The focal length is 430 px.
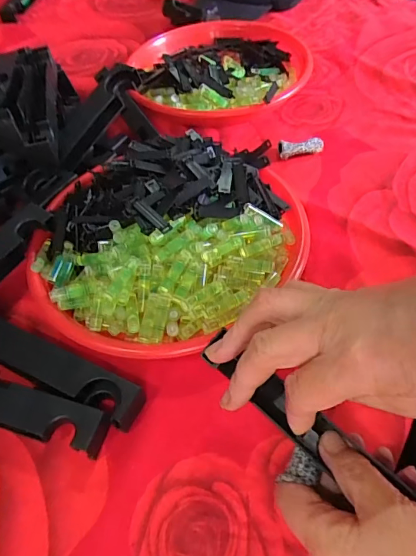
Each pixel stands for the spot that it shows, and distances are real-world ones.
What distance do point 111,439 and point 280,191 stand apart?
0.877 ft

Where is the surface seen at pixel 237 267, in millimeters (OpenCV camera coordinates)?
(25, -9, 367)

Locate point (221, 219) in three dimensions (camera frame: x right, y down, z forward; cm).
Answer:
(1.2, -5.1, 38.3)

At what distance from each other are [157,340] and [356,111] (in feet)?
1.30

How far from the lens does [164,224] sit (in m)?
0.36

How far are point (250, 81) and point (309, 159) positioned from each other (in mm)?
143

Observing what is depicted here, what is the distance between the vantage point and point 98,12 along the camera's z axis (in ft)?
2.53

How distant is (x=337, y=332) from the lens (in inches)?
8.37

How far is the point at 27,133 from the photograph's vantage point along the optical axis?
1.443 ft

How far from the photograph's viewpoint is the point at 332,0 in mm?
768

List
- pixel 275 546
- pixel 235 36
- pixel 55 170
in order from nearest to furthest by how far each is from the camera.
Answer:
pixel 275 546 < pixel 55 170 < pixel 235 36

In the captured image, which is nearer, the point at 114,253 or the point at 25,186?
the point at 114,253

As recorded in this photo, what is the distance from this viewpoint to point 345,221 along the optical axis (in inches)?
16.77

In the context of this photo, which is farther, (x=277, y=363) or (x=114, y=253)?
(x=114, y=253)

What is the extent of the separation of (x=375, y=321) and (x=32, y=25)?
81.6 centimetres

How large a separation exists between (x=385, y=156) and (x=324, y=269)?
0.18 m

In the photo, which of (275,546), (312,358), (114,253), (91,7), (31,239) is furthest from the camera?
(91,7)

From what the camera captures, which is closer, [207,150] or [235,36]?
[207,150]

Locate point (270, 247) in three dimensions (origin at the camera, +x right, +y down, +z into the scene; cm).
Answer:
(5.4, -2.7, 37.7)

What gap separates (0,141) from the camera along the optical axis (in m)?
0.43

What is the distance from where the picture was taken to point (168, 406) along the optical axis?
0.33 m

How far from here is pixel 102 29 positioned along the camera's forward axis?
0.73 metres

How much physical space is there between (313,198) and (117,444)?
0.30 meters
